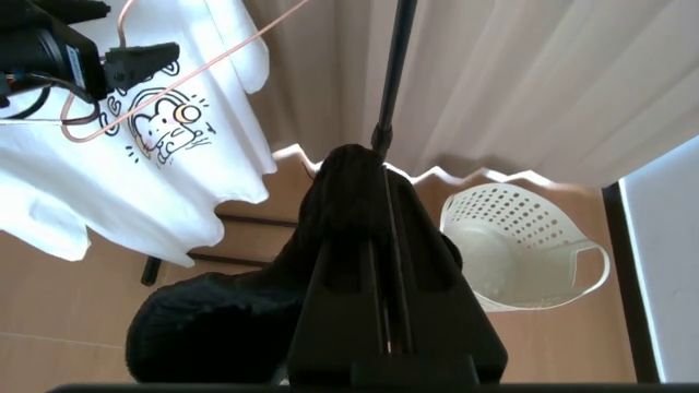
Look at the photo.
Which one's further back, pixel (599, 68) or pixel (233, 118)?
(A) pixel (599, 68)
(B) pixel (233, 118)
(A)
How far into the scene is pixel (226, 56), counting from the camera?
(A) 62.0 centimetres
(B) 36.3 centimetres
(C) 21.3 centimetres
(A)
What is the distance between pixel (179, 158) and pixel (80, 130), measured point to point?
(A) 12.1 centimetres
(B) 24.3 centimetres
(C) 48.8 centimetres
(B)
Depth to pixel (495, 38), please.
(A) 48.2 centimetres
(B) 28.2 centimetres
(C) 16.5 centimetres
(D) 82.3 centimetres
(D)
